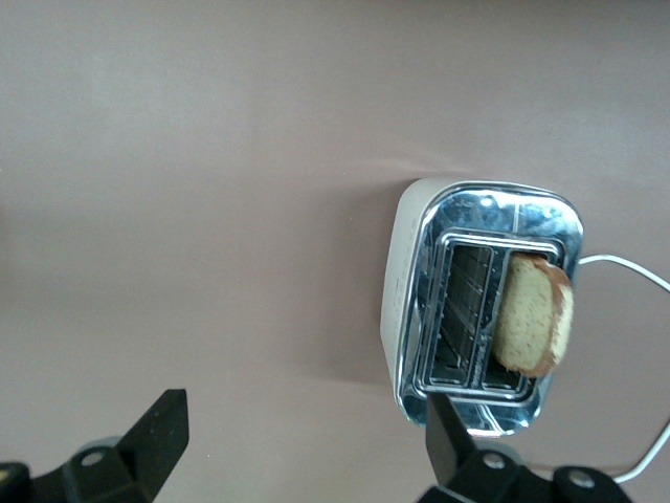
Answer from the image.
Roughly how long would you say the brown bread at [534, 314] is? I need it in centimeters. About 10.3 cm.
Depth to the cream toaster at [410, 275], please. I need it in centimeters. About 37.8 cm.
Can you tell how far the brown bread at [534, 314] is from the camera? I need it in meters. About 0.350 m.
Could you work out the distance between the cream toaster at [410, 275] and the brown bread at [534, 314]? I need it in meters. About 0.111 m.
